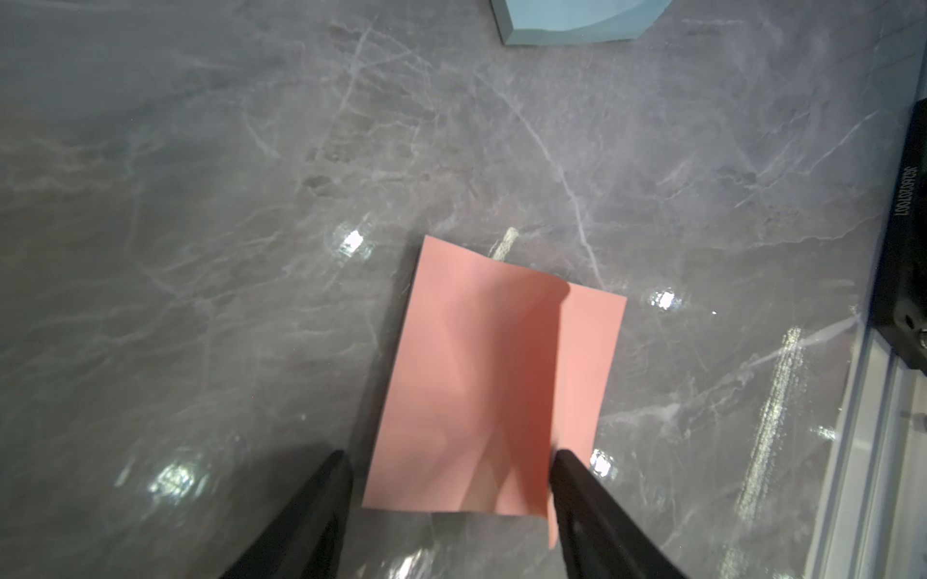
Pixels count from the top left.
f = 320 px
Compute the x-y correction (gripper frame, no approach) needed to point the gripper at the curled pink sheet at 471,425. Measure in metres.
Answer:
0.006 m right, 0.001 m up
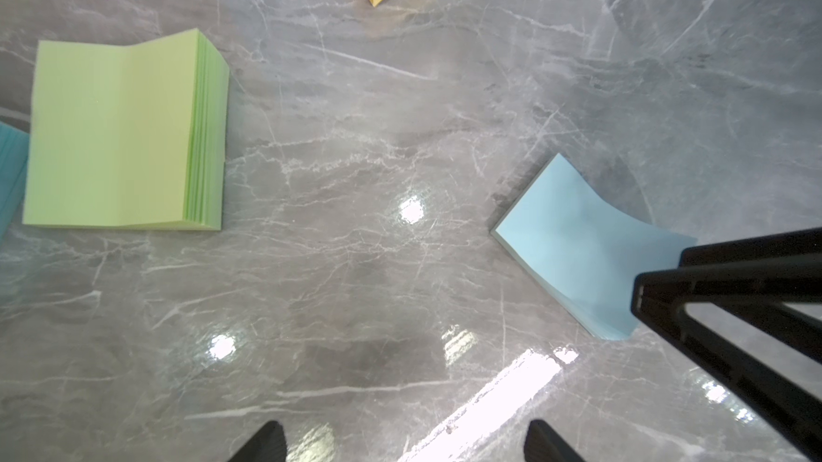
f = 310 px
Compute the x-y correction (gripper frame, no approach) needed to point the gripper at the blue page at 577,243. Measure in metres.
Answer:
0.087 m right, 0.023 m up
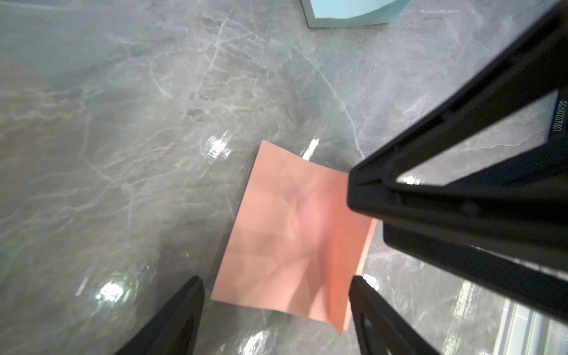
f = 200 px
Compute the x-y correction (gripper frame, no approach) needed to point the gripper at the thin pink paper page. Measure in metres.
Answer:
0.011 m right, 0.000 m up
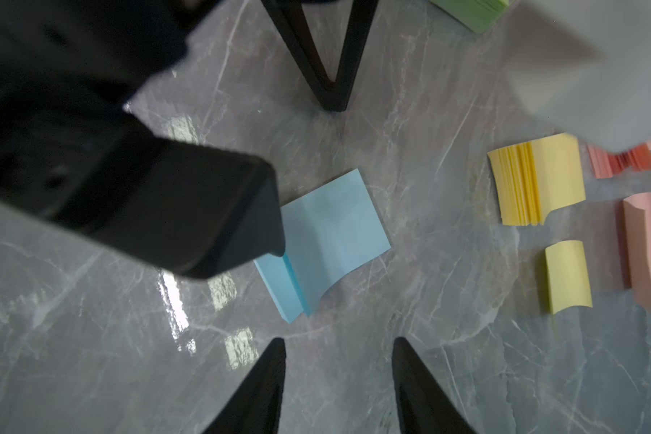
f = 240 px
Compute the x-y correction (gripper frame, no approach) needed to point the gripper at the blue page at 336,238. Measure in metres.
Answer:
0.003 m left, 0.008 m up
